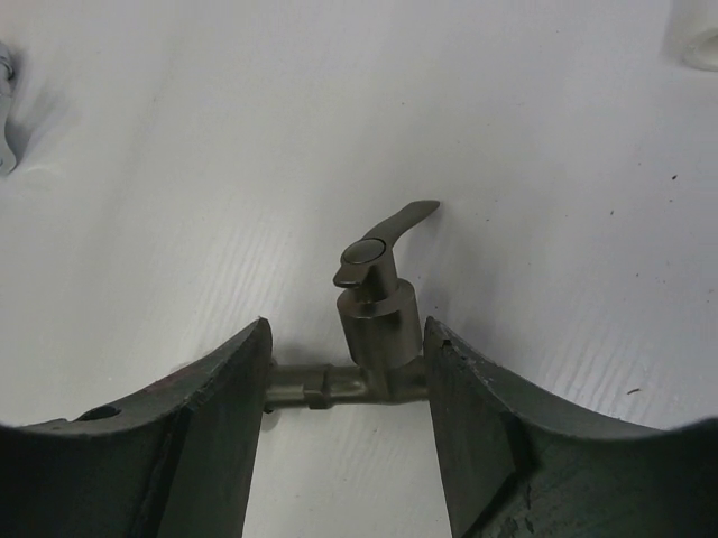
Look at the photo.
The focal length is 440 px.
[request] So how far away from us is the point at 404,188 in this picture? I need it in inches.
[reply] 8.1
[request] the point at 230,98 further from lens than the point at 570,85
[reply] yes
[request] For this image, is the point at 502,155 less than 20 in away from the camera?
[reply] yes
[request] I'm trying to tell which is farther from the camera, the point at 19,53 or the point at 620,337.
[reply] point at 19,53
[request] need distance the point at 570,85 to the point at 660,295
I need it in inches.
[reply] 3.7
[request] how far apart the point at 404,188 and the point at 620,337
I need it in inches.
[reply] 4.3
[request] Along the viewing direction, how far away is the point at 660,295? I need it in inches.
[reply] 6.7
